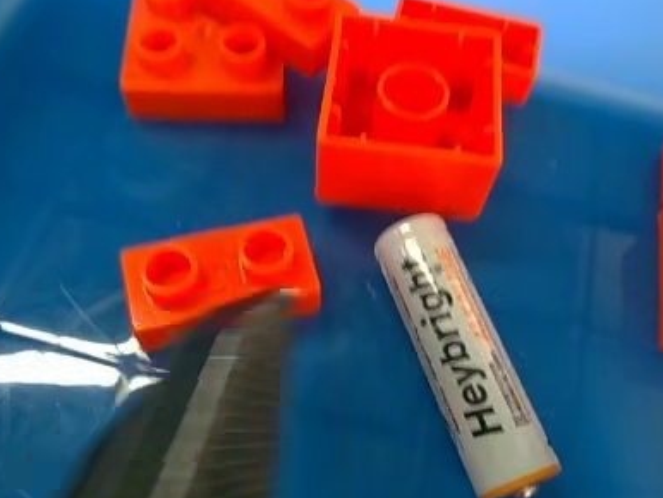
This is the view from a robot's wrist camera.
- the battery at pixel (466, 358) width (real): 0.015 meters.
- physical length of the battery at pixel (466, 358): 0.055 meters.
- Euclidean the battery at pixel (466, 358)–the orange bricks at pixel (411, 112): 0.051 meters.
